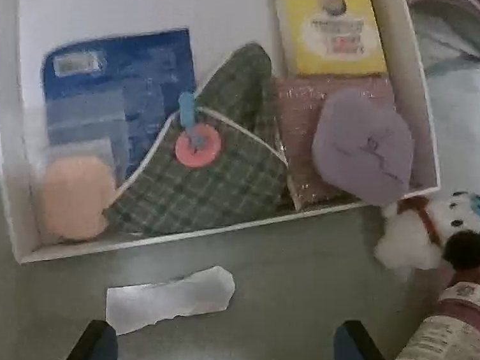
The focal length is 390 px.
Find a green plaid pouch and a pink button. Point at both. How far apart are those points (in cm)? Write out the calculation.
Green plaid pouch: at (167, 197), depth ≈ 20.4 cm
Pink button: at (195, 157), depth ≈ 19.9 cm
Gap in the image plane ≈ 2.5 cm
Depth gap = 20.4 - 19.9 = 0.5 cm
Straight-line distance = sqrt(gap in the image plane^2 + depth gap^2) = sqrt(2.5^2 + 0.5^2) = 2.5 cm
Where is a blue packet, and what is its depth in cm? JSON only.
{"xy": [117, 88], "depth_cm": 22.8}
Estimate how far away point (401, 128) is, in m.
0.22
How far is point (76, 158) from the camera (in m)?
0.22
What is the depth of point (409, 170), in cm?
21.3
